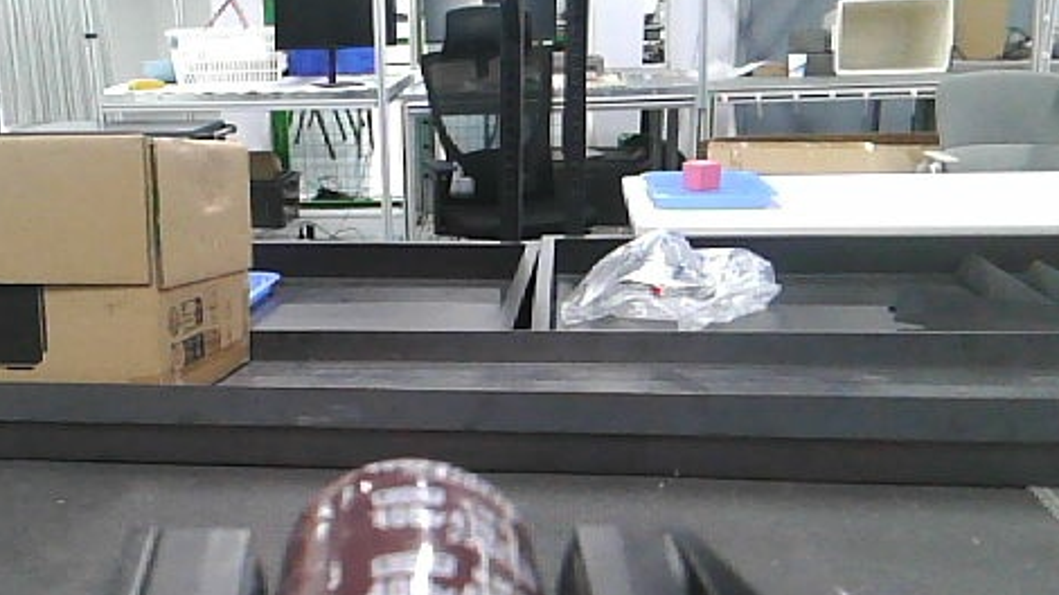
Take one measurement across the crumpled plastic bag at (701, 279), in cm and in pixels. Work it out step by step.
Real size ≈ 25.1 cm
Opposite edges: (582, 279), (776, 279)
Size in the image = 776 - 582 = 194 px
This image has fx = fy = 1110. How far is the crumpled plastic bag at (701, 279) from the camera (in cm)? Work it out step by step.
Distance = focal length * real size / size in the image = 1110 * 25.1 / 194 = 143.6 cm
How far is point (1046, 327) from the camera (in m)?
1.337
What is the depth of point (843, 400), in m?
0.855
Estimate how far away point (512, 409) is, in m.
0.900
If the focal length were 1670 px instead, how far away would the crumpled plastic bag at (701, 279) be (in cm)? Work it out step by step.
Distance = focal length * real size / size in the image = 1670 * 25.1 / 194 = 216.1 cm
